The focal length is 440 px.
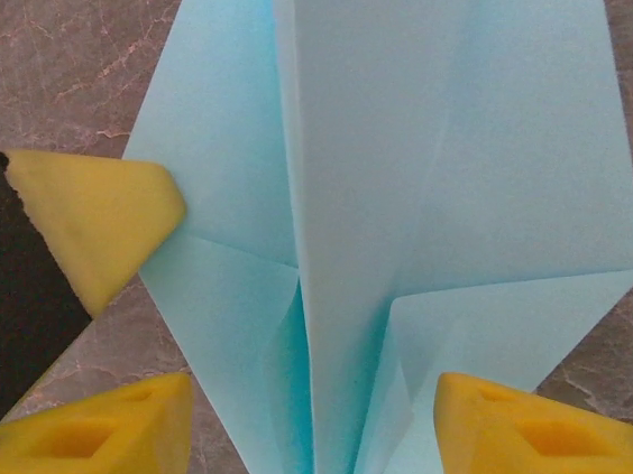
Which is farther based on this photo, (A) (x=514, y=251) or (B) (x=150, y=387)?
(A) (x=514, y=251)

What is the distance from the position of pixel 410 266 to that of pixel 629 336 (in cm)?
5.2

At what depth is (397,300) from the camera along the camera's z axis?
0.366 ft

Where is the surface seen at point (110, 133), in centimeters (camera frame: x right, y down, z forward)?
(-8.4, -4.2, 17.6)

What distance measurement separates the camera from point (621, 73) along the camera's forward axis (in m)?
0.100

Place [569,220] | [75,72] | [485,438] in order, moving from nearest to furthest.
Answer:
[485,438], [569,220], [75,72]

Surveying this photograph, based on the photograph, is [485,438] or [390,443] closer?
[485,438]

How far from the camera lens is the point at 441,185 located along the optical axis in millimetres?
112

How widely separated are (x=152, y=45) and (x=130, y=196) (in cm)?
9.7

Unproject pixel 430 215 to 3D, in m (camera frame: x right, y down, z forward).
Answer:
(0.029, -0.005, 0.112)

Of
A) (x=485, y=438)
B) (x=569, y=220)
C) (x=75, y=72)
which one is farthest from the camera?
(x=75, y=72)

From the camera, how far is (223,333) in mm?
114

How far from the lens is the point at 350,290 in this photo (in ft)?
0.355

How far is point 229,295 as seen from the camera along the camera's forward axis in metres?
0.114

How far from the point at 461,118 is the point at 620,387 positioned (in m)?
0.073

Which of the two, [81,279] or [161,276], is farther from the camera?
[161,276]

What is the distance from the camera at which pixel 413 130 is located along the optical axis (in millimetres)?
110

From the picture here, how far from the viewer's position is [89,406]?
0.244ft

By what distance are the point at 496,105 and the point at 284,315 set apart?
7.5cm

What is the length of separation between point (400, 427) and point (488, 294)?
1.57 inches

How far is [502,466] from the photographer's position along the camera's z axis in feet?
0.207

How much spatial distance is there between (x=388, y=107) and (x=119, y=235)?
70 millimetres

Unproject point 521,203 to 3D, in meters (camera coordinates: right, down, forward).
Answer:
(0.050, -0.008, 0.107)
